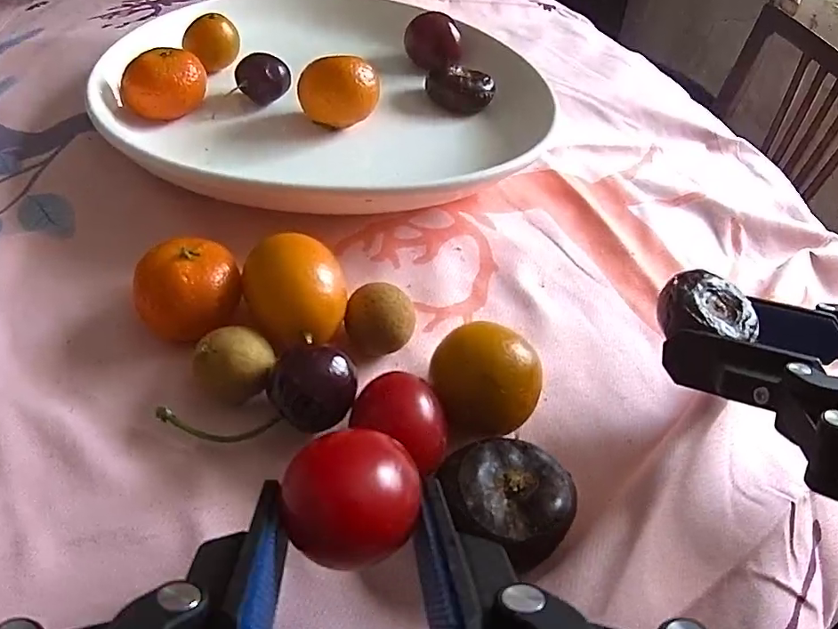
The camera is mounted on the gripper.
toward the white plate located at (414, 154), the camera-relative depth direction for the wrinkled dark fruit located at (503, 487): farther
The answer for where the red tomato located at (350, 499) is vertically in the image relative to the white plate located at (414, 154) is down.
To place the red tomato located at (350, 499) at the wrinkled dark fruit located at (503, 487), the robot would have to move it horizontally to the right in the image.
